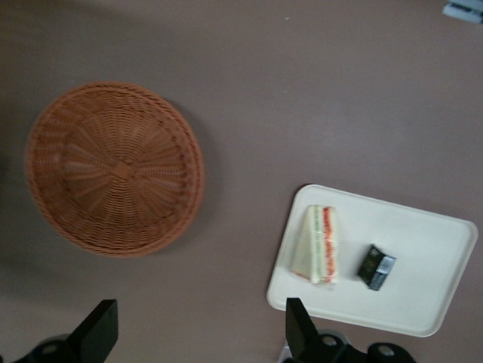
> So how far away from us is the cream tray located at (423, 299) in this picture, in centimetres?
60.6
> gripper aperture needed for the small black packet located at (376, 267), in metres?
0.054
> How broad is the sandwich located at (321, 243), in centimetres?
7.5
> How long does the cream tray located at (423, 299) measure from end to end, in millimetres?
384
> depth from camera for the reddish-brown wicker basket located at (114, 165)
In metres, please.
0.524
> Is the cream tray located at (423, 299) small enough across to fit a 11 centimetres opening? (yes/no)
no
